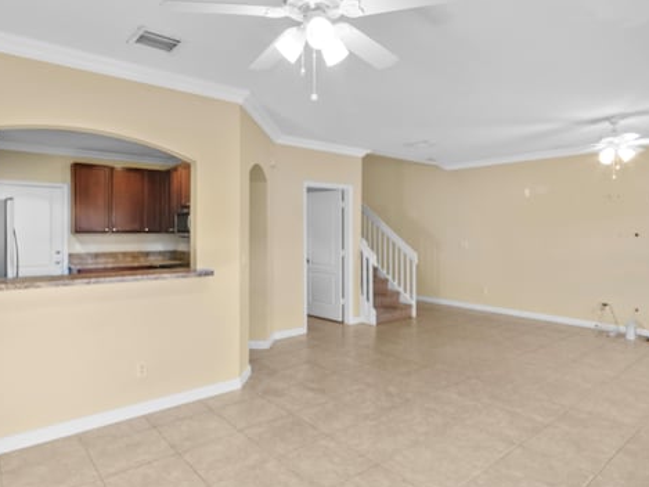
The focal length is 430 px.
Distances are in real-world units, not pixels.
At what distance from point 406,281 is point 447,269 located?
118cm

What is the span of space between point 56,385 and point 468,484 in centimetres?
285

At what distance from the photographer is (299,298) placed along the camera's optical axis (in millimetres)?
6005

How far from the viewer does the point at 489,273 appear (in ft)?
25.3

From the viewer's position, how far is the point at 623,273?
6254 millimetres

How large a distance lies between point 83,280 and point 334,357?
9.35 ft

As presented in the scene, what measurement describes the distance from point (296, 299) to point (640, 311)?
4803mm

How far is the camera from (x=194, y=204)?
3726 mm

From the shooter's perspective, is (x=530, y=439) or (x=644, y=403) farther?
(x=644, y=403)

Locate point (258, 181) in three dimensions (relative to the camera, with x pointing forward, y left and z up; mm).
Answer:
(5293, 827, 762)

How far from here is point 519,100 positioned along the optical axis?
13.6ft

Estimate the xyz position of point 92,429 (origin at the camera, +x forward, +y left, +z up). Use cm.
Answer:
(316, 173, -139)

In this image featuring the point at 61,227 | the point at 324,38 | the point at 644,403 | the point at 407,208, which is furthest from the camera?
the point at 407,208

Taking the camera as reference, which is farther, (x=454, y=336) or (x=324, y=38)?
(x=454, y=336)

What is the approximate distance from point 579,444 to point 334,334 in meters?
3.41

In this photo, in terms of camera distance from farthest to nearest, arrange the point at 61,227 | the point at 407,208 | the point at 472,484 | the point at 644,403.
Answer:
the point at 407,208 → the point at 61,227 → the point at 644,403 → the point at 472,484

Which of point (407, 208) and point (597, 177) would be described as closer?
point (597, 177)

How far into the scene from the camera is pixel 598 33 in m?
2.78

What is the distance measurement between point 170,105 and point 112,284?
153 centimetres

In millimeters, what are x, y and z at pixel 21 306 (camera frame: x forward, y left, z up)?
(2911, 2093, -434)

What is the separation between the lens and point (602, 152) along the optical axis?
5.03 meters

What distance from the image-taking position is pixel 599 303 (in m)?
6.47

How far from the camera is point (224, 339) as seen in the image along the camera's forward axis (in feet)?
12.7
